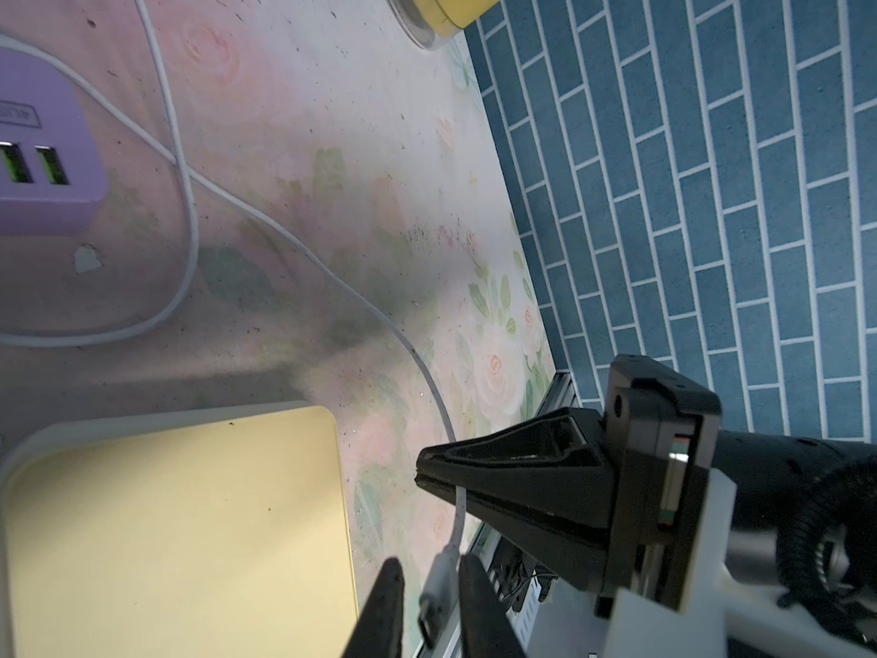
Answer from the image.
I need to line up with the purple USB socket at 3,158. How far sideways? Roughly 0.142 metres to the left.
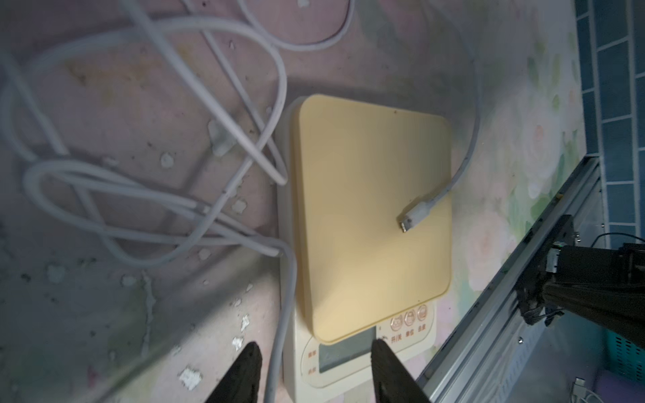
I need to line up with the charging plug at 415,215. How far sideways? Roughly 0.066 metres to the right.
